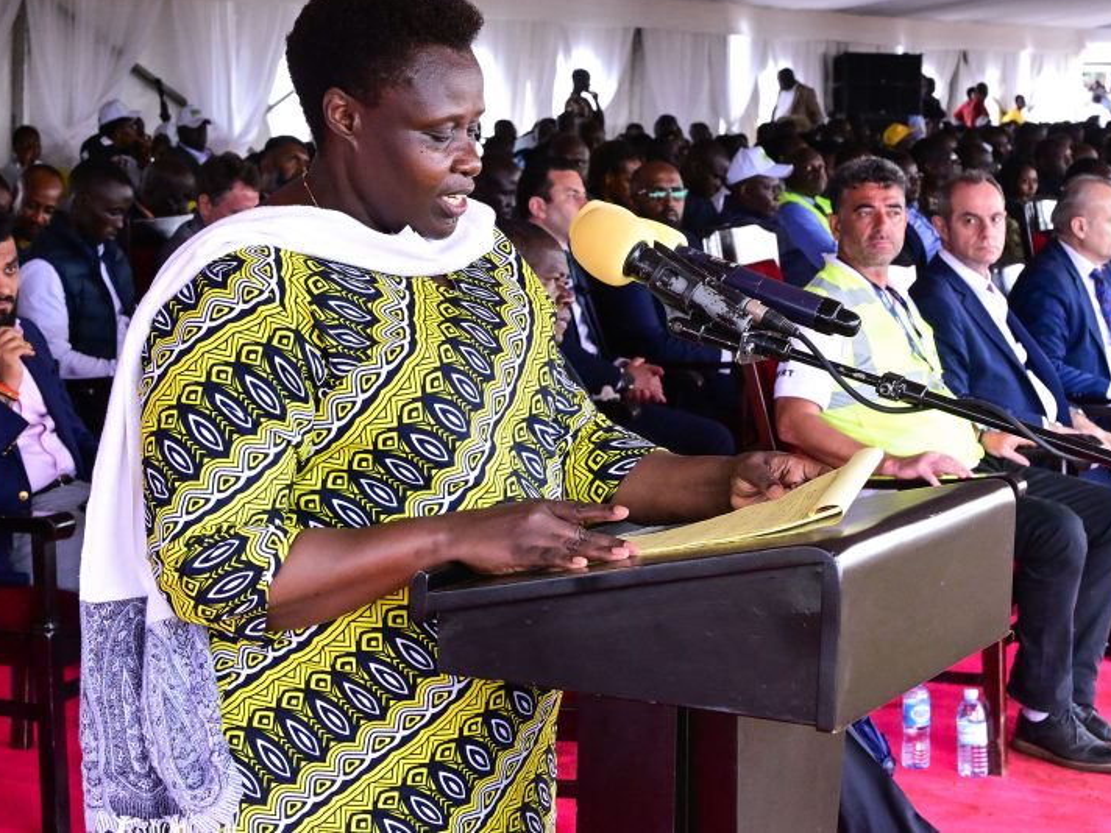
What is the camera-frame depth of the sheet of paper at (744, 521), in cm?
139.8
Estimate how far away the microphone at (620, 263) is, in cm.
167.6
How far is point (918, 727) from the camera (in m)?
3.79
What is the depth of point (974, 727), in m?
3.69
